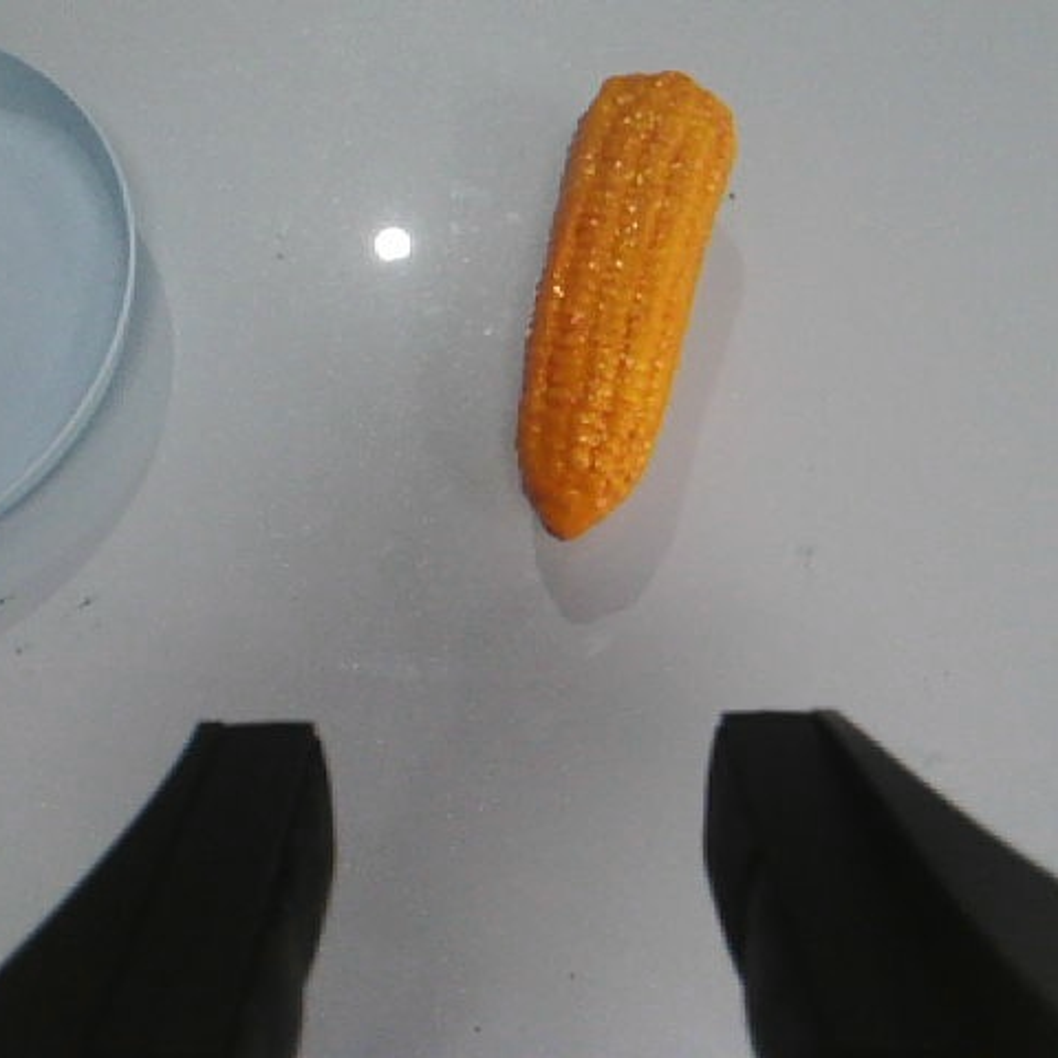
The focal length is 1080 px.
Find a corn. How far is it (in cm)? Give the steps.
Location: (655, 142)
Endpoints: (549, 527), (674, 74)
Apparent size = √((674 - 549)² + (527 - 74)²) = 470 px
True size ≈ 13.2 cm
Distance = focal length · true size / apparent size = 1080 · 13.2 / 470 = 30.3 cm
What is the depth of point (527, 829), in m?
0.28
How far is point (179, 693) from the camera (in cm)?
29.3
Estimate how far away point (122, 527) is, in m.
0.31
